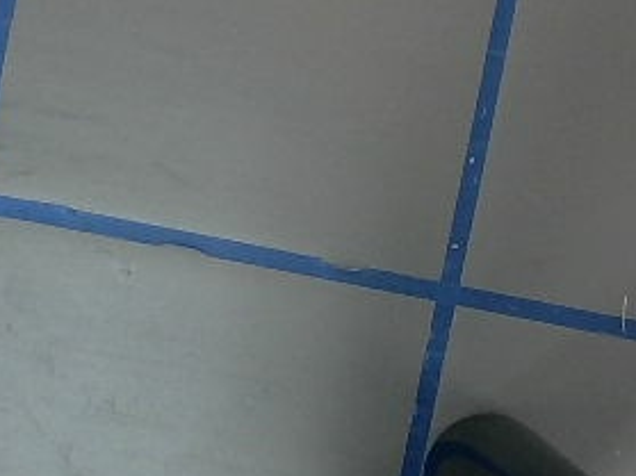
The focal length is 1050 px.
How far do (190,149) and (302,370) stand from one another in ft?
0.40

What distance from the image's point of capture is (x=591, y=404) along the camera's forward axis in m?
0.53

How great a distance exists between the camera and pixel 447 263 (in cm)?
52.7

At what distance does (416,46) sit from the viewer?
0.52 metres

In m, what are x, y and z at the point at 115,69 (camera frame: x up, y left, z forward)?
(0.083, 0.100, 0.513)

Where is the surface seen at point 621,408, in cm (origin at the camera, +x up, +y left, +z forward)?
(-8.5, -15.1, 53.5)

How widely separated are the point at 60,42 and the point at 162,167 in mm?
79

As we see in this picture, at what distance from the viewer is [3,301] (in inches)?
20.31

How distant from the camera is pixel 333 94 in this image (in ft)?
1.70

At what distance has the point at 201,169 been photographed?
1.698 feet

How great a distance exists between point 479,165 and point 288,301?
117 mm

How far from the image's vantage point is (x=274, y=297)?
523 mm

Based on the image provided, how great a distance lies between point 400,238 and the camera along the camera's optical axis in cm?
52.5

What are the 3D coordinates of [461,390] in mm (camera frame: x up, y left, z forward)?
(-76, -71, 531)

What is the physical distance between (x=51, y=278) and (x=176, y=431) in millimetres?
98

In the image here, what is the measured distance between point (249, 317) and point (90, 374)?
84mm

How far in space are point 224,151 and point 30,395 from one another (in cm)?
15.4

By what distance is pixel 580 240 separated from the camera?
0.53m
